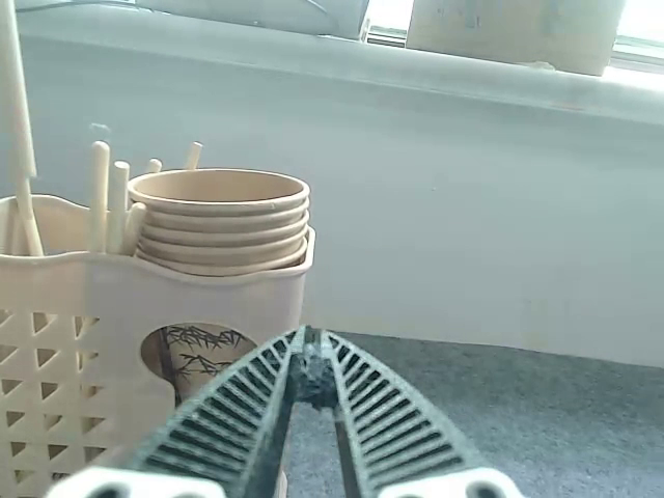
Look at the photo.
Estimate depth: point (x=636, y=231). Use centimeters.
The depth of point (x=636, y=231) is 44.7 centimeters.
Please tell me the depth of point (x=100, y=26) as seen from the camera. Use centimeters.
In this image, the depth of point (x=100, y=26) is roughly 38.9 centimeters.
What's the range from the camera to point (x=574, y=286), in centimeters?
Point (x=574, y=286) lies at roughly 46.7 centimeters from the camera.
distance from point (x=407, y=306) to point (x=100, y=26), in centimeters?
Between point (x=407, y=306) and point (x=100, y=26), the distance is 37.2 centimeters.
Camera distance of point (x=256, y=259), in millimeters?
The estimated depth of point (x=256, y=259) from the camera is 177 millimeters.
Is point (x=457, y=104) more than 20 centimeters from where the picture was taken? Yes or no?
yes
